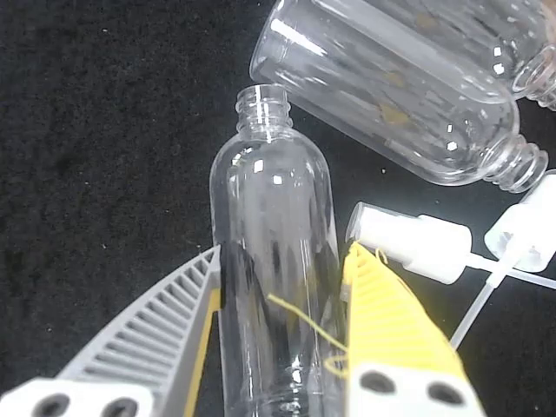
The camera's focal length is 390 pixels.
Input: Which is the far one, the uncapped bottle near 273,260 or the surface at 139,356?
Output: uncapped bottle near 273,260
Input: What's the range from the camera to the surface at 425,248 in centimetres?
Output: 16.1
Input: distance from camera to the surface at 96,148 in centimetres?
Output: 16.4
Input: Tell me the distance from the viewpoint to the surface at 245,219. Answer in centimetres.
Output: 13.1
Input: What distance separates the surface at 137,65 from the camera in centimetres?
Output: 17.2
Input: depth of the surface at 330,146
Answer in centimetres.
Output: 17.5
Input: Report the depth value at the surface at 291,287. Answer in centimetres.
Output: 12.5
